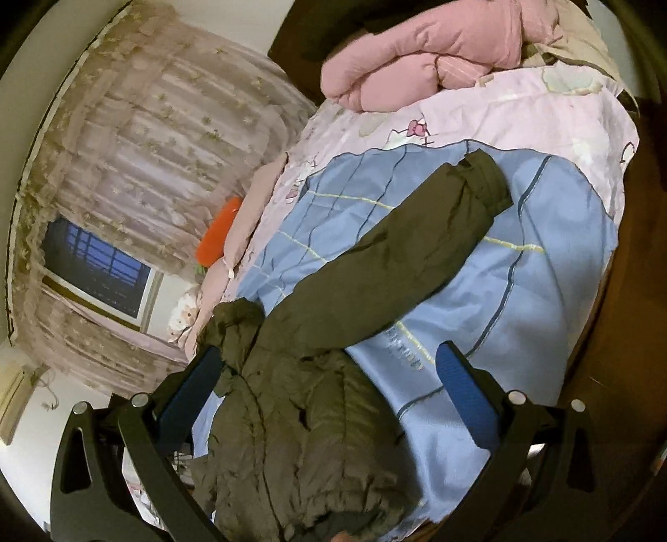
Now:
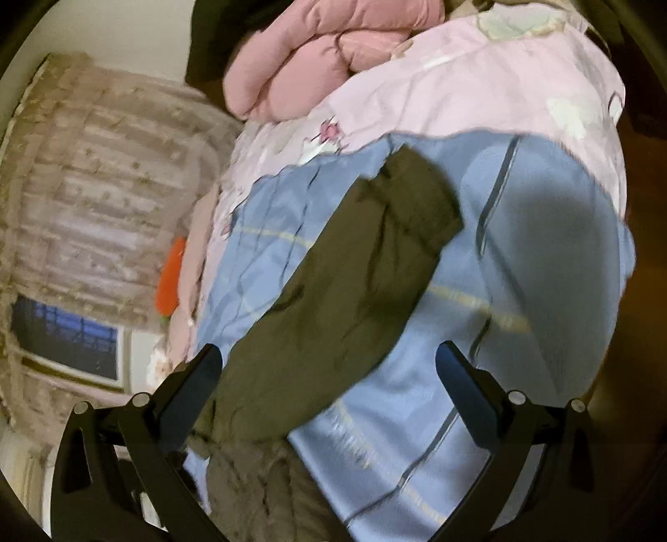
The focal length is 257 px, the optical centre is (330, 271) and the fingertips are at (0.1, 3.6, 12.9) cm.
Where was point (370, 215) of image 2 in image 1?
[454, 184]
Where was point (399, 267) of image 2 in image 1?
[470, 218]
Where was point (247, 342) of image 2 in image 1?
[319, 275]
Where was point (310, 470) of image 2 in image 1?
[369, 373]
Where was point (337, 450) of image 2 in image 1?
[395, 357]
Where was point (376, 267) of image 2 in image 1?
[455, 215]
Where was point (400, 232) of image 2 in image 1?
[473, 197]
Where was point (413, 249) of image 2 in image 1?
[481, 208]
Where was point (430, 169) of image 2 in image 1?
[495, 166]
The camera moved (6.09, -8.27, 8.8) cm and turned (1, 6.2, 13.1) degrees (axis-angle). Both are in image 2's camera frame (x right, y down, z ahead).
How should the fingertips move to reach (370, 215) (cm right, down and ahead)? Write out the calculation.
Same point in image 1: (454, 184)
Lens distortion: too large to triangulate
Depth by eye ≈ 19.9 cm
Right of the camera ≈ 3.2 cm
Down from the camera ≈ -4.5 cm
From the fingertips = (right, down, depth) − fingertips = (3.2, -4.5, 19.9) − (0.1, 3.6, 12.9) = (3.1, -8.1, 7.0) cm
If I closed now, would that point be between the fingertips? no
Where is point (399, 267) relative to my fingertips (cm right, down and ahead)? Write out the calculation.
Same point in image 1: (470, 218)
Lens distortion: too large to triangulate
Depth by eye ≈ 18.1 cm
Right of the camera = (x − centre x) × depth ÷ focal length = (399 − 330) × 18.1 ÷ 257 = 4.9 cm
Down from the camera = (y − centre y) × depth ÷ focal length = (267 − 271) × 18.1 ÷ 257 = -0.3 cm
From the fingertips = (right, down, depth) − fingertips = (4.9, -0.3, 18.1) − (0.1, 3.6, 12.9) = (4.8, -3.9, 5.2) cm
If I closed now, would that point be between the fingertips? no
